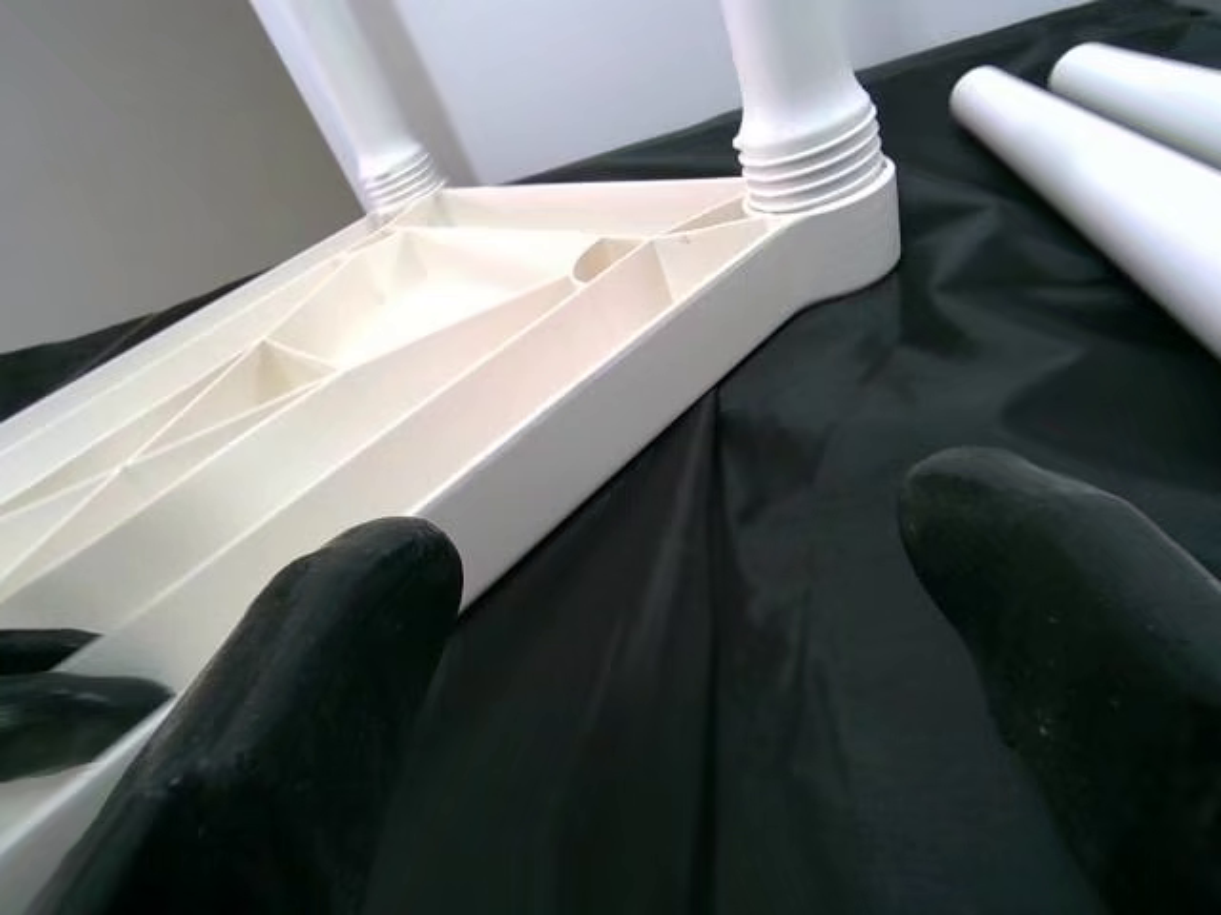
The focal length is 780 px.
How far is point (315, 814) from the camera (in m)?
0.063
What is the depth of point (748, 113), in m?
0.260
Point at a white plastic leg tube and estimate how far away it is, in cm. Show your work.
Position in the image: (807, 142)
Endpoints: (745, 108), (866, 96)
Size in pixels = √((866 − 745)² + (108 − 96)²) = 122 px
True size ≈ 3.9 cm
Distance = focal length × true size ÷ size in pixels = 780 × 3.9 ÷ 122 = 24.9 cm
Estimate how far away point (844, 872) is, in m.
0.127
